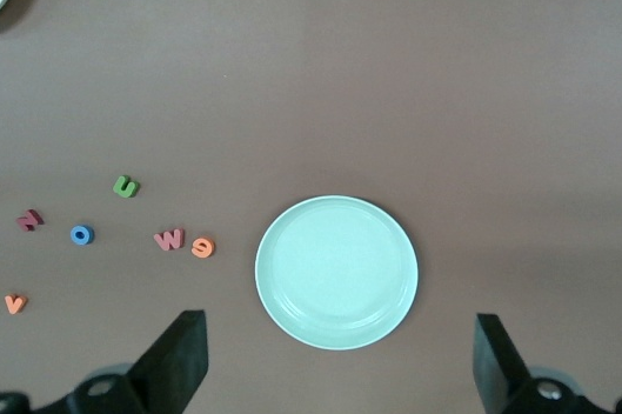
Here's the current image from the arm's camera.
how far away is the blue plate at 336,273 from the camera in this shot
[metres] Return JSON. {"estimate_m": 0.57}
How much is the width of the blue plate at 336,273, in metres? Return JSON. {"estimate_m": 0.20}
